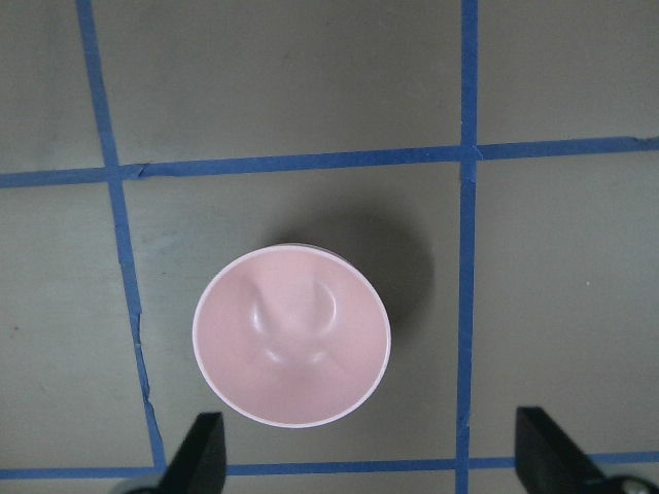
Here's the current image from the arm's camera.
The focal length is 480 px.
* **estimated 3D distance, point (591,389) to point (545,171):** 6.7 inches
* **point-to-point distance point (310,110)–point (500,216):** 5.7 inches
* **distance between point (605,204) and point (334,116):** 7.5 inches
